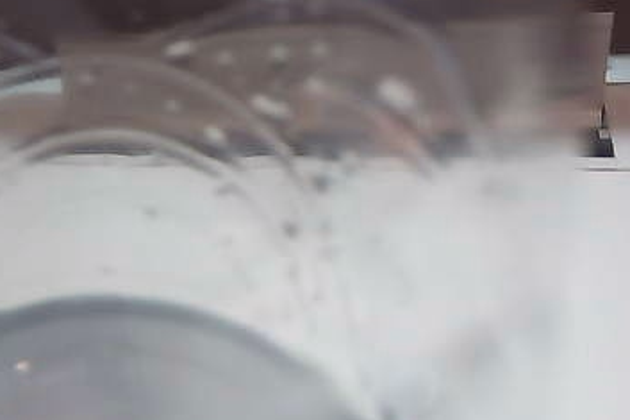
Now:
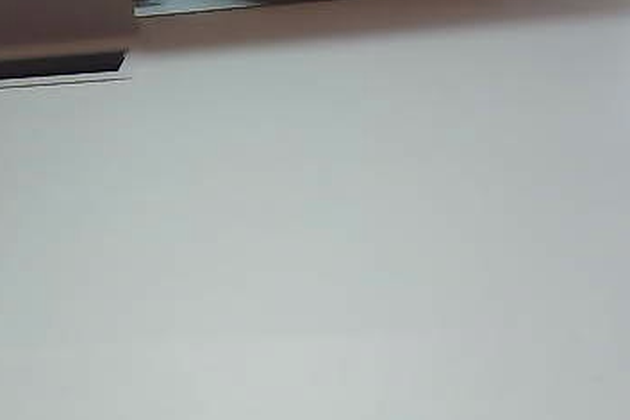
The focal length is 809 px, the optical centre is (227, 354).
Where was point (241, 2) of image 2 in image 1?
out of view
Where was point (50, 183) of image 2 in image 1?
[626, 341]
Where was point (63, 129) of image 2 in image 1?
[579, 242]
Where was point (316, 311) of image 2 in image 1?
out of view
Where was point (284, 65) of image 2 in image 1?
out of view
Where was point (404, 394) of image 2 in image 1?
out of view
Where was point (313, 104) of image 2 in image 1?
out of view
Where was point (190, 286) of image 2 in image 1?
out of view
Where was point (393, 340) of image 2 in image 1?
out of view
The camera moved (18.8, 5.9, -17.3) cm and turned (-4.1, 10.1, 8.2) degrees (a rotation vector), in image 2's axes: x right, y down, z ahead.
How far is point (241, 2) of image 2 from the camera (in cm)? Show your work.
Same point in image 1: out of view, so can't triangulate
Estimated depth ≈ 72.9 cm
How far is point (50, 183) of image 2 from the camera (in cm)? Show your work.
Same point in image 1: (626, 341)
Lens distortion: small
Corrected for the turn = (626, 341) rotated by (4.1, -10.1, -8.2) degrees = (454, 242)
Shift in x = 454 - 50 = 404 px
Pixels from centre = 454 - 227 = 227 px
Depth = (focal length · move right - pixels from centre · move ahead) / shift = (809 · 18.8 - 227 · (-17.3)) / 404 = (15209.2 - (-3927.1)) / 404 = 19136.3 / 404 = 47.4 cm
